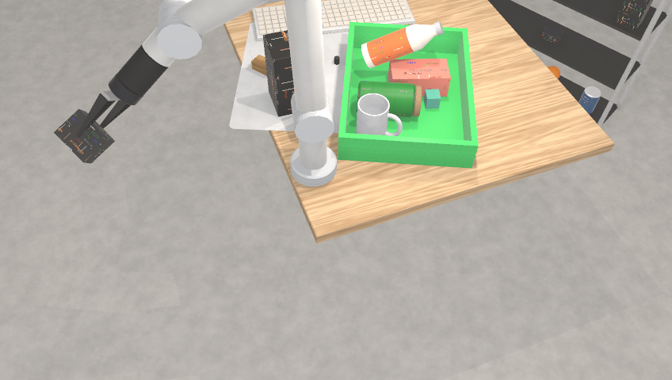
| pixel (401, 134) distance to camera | 1.39 m. |
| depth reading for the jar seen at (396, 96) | 1.37 m. |
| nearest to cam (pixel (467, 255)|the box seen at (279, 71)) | The box seen at (279, 71). |
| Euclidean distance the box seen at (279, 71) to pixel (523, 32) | 1.76 m. |
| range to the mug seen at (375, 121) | 1.30 m. |
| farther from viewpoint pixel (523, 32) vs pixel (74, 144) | Pixel (523, 32). |
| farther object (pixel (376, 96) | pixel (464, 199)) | Pixel (464, 199). |
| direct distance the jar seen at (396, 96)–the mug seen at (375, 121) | 0.11 m. |
